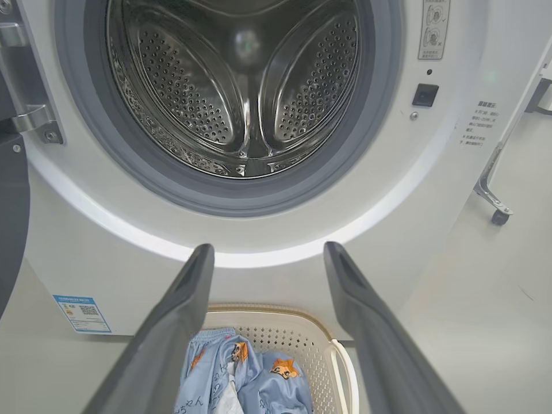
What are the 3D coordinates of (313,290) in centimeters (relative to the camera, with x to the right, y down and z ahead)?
(5.7, 12.4, 41.6)

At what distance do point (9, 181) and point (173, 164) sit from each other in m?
0.155

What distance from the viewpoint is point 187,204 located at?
13.60 inches

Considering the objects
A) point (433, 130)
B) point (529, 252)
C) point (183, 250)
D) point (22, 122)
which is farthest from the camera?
point (529, 252)

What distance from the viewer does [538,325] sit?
670mm

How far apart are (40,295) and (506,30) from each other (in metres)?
0.791

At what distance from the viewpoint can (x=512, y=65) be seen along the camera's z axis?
0.840ft

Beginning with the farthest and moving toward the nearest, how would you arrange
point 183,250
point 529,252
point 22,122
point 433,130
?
point 529,252, point 183,250, point 433,130, point 22,122

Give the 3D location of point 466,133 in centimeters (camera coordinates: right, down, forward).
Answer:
(19.7, -7.6, 29.5)

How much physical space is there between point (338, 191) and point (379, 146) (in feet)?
0.219

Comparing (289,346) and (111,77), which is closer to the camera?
(111,77)

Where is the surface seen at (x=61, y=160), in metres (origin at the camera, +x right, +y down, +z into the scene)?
(-0.239, -0.053, 0.299)

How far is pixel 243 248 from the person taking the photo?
383 millimetres

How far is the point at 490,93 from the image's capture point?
27.2 centimetres

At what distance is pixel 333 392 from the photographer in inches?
14.27

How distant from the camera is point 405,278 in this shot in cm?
40.9

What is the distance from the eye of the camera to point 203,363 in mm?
355

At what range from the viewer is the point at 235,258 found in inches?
15.16

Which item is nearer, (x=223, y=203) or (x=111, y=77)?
(x=111, y=77)

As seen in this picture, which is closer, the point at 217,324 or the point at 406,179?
the point at 406,179

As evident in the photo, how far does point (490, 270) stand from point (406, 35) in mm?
820

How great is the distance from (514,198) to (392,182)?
1.272m

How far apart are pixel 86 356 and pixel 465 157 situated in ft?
2.052
